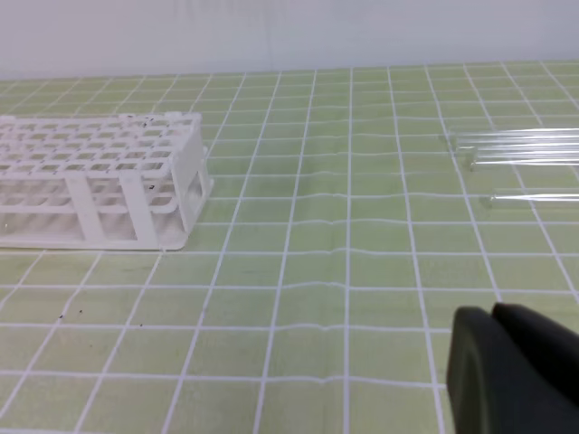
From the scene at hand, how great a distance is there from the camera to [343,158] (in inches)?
20.53

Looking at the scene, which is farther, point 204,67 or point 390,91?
point 204,67

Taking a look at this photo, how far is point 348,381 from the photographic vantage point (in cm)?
30.4

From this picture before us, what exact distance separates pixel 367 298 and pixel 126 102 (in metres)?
0.467

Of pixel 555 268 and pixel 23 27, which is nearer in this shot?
pixel 555 268

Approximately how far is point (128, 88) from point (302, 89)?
238 millimetres

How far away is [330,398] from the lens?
0.295m

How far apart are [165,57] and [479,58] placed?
0.426 metres

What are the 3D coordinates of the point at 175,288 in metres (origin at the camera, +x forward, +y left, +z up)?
(0.383, 0.072, -0.040)

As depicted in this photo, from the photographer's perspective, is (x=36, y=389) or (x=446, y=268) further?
(x=446, y=268)

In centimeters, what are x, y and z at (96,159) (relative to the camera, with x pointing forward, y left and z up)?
(41.0, 13.6, 5.4)

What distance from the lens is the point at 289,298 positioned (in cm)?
36.4

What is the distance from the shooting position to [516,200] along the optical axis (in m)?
0.440

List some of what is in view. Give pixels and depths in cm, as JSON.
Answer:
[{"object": "holder", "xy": [99, 171], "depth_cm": 38.9}]

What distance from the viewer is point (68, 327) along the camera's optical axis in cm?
35.9

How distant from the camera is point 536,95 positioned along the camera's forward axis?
612 millimetres

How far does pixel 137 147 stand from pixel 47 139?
85mm

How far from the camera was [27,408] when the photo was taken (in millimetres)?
308
